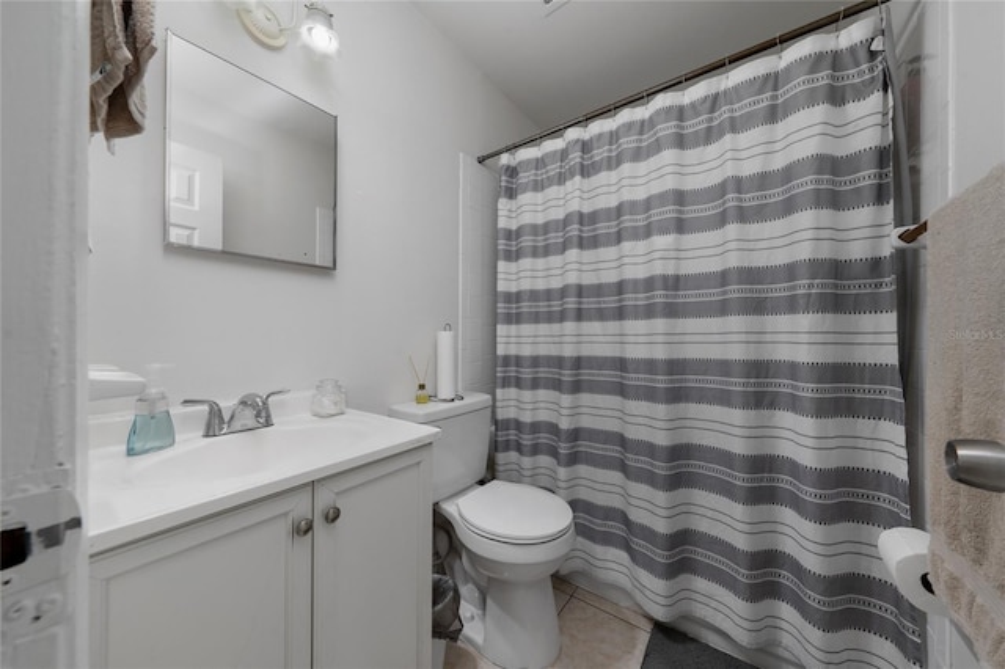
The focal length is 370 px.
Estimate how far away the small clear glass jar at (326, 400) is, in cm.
114.7
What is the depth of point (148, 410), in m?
0.838
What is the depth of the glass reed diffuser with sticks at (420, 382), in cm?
148.3
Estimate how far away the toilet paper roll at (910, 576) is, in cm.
56.2
